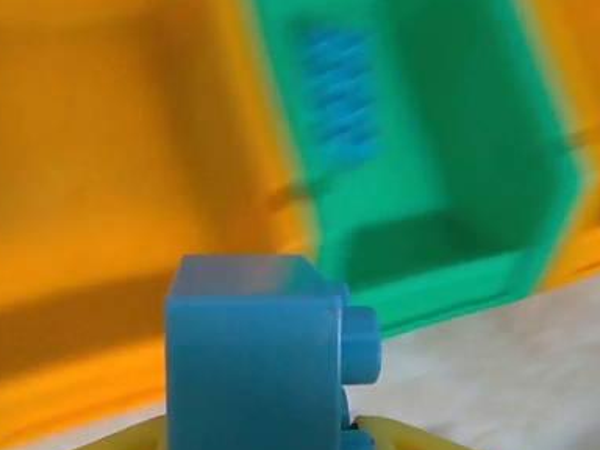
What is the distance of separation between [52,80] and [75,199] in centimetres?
5.3

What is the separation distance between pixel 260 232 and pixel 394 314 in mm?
73

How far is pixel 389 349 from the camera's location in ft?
0.937

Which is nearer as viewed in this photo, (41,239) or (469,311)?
(41,239)

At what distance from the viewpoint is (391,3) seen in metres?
0.318

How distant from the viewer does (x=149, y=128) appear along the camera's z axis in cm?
26.6

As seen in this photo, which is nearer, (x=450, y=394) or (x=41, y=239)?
(x=41, y=239)

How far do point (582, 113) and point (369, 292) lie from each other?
113 mm

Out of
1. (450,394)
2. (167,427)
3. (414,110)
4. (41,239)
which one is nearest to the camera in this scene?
(167,427)

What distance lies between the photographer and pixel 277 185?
198 mm

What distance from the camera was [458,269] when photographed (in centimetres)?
25.5

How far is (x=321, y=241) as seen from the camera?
0.199 m

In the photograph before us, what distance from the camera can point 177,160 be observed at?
26.7cm

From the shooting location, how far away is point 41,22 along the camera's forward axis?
0.849 ft

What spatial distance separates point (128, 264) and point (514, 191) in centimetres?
16.6

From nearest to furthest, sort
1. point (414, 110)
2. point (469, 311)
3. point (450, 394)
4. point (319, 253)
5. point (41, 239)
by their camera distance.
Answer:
point (319, 253)
point (41, 239)
point (469, 311)
point (450, 394)
point (414, 110)

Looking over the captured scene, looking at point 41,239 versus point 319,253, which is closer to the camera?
point 319,253

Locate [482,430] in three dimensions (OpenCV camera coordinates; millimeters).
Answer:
(85, 97, 293)

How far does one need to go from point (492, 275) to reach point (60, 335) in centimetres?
17.9

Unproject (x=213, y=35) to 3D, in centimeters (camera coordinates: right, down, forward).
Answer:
(-3.1, -6.7, 21.5)

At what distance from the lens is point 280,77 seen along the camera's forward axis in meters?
0.207

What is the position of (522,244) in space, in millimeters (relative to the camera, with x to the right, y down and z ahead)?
(95, 8, 269)

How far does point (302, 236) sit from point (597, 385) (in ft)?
0.699
